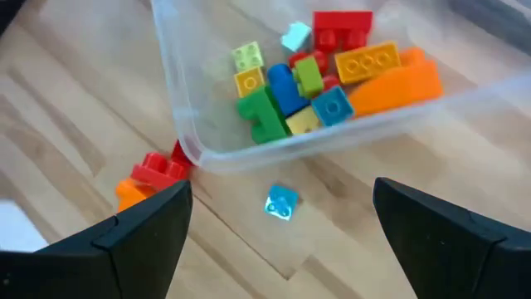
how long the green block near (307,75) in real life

~3.7 centimeters

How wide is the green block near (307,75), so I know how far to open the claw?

~2.3 centimeters

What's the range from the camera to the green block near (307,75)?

~26.2 centimeters

